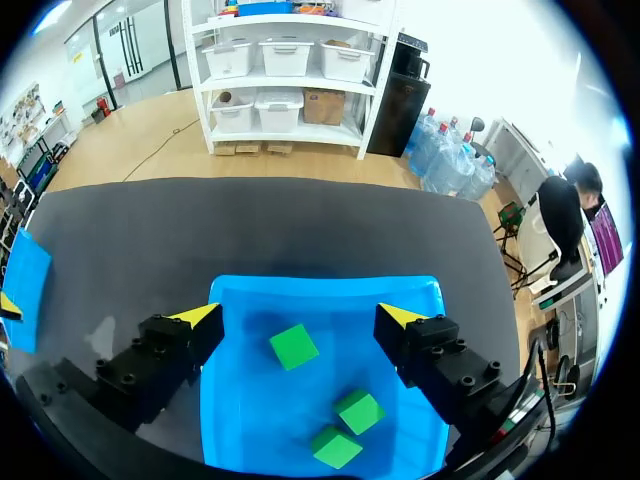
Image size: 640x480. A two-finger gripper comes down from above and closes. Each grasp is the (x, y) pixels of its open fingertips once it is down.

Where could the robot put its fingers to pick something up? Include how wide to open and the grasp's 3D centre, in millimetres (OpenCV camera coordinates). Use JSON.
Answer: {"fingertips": [[247, 351], [338, 339]], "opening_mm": 81, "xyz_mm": [-12, 99, 164]}

